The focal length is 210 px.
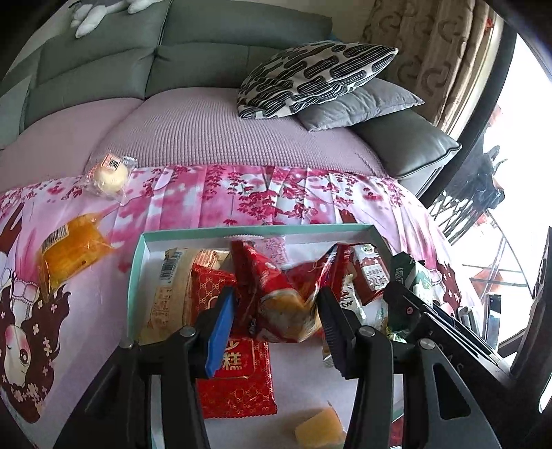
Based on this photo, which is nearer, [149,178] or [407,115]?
[149,178]

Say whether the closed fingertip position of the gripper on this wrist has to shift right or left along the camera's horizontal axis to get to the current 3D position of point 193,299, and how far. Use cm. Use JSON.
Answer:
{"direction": "left", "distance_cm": 6.0}

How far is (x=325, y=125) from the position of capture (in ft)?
1.536

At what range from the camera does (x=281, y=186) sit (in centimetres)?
32.5

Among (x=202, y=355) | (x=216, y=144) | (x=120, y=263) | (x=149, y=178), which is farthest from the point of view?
(x=216, y=144)

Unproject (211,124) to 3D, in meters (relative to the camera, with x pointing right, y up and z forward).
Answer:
(-0.135, 0.239, 0.390)

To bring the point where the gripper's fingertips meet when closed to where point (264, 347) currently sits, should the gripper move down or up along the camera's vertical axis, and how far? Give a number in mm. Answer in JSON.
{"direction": "down", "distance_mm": 45}

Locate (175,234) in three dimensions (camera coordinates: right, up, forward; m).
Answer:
(-0.101, 0.003, 0.198)

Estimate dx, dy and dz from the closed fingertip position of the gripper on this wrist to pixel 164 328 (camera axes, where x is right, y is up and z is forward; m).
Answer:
(-0.082, -0.033, 0.001)

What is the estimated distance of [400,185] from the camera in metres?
0.454

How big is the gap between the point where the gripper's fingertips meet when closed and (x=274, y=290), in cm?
2.6

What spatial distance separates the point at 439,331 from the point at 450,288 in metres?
0.295

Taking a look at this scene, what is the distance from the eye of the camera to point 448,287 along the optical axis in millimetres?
274

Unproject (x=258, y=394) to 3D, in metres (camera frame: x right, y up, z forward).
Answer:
(-0.011, -0.110, 0.119)

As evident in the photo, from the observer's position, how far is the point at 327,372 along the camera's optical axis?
0.167 metres

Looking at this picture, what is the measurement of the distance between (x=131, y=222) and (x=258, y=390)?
22.9 cm

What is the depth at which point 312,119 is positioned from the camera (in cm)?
45.9

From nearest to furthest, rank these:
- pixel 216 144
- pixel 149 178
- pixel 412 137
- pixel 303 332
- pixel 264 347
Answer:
1. pixel 303 332
2. pixel 264 347
3. pixel 149 178
4. pixel 216 144
5. pixel 412 137

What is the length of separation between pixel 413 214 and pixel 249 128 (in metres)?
0.398

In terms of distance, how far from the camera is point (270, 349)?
173 millimetres

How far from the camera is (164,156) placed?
317 millimetres

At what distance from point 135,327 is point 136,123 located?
46.6 cm

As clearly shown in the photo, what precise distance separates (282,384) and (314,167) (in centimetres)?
36.8

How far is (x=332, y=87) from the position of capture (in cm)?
38.9

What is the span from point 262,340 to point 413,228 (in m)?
0.368

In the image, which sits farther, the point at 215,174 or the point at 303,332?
the point at 215,174

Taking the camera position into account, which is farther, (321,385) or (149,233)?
(149,233)
